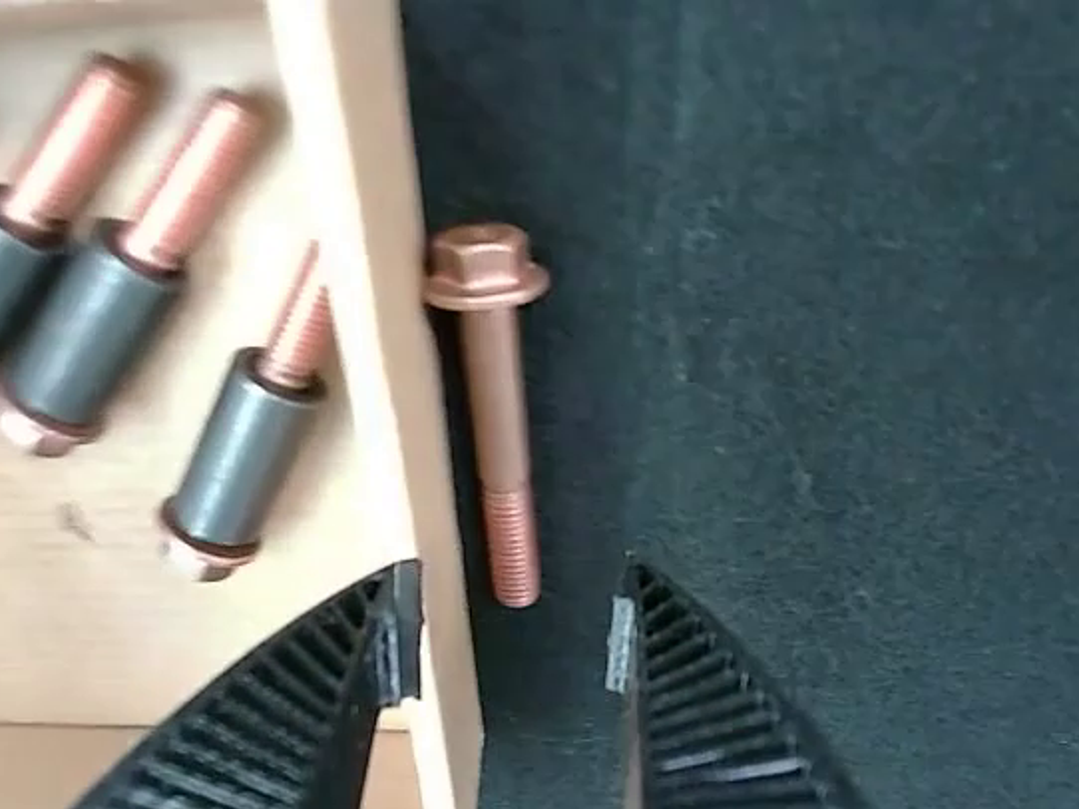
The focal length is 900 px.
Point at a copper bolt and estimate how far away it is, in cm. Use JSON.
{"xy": [184, 200], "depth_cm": 15.6}
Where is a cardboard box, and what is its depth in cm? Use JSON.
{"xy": [38, 636], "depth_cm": 21.5}
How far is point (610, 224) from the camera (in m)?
0.152
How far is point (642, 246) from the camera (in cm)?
15.3
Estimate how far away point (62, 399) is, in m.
0.172
